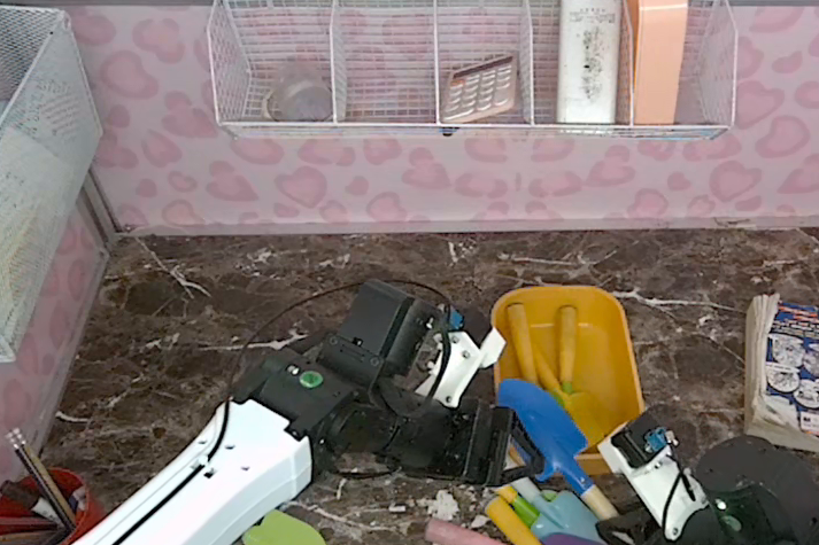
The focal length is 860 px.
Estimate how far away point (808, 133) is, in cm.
116.5
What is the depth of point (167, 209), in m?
1.257
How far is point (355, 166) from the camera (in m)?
1.195
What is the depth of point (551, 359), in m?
1.065
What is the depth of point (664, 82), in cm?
90.3
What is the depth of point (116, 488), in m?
0.982
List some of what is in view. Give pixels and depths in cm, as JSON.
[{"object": "small calculator on shelf", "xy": [487, 87], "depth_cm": 95.5}, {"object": "white box on shelf", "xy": [589, 28], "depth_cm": 93.7}, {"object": "blue Macmillan paperback book", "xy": [803, 366], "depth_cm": 104.2}]
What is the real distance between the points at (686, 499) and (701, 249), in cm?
59.4
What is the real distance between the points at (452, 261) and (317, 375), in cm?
62.9
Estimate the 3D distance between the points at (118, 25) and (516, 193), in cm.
55.8
